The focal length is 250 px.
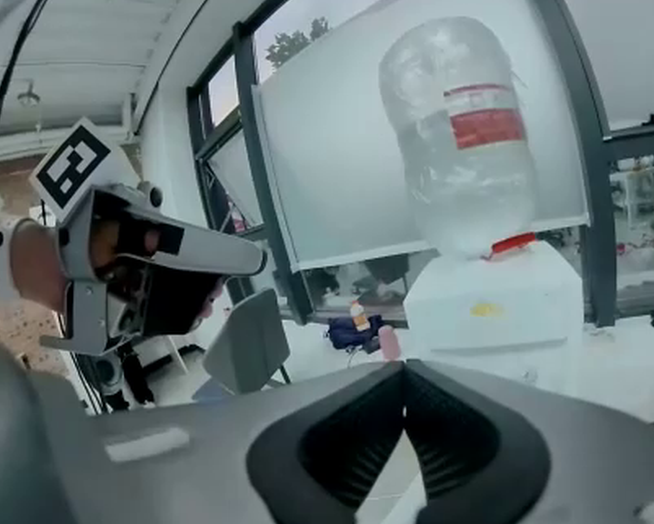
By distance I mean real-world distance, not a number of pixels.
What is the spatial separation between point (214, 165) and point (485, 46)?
2.342 metres

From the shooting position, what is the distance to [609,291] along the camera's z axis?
0.516 metres

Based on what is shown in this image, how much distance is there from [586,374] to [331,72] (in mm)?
1698

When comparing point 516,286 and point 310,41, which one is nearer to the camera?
point 516,286

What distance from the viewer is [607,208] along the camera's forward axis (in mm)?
460

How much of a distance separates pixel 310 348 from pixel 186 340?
87.28 inches

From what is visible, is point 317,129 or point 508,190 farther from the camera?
point 317,129

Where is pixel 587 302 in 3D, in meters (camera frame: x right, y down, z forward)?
(1.025, 0.202, 0.635)

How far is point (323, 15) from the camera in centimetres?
104.8

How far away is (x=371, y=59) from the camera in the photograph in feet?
3.094

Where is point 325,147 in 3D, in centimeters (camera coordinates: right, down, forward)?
(-3.0, -60.9, 126.5)

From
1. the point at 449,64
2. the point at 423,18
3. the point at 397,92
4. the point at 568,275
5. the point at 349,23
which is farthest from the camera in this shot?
the point at 349,23

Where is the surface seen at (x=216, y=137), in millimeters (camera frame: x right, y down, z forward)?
(-937, -959, 1876)

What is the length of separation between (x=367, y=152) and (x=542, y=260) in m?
0.962

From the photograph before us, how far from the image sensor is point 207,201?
2.232m

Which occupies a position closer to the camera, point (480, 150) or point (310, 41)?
point (480, 150)

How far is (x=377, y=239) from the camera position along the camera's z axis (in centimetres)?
122.2

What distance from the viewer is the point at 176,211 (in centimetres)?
213.4

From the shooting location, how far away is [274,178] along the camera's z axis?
160.3 centimetres

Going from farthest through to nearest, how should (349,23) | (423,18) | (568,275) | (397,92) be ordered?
1. (349,23)
2. (423,18)
3. (397,92)
4. (568,275)

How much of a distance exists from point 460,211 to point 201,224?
2353 mm

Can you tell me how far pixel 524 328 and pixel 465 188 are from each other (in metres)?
0.246

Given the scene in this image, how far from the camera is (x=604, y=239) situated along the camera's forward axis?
19.39 inches
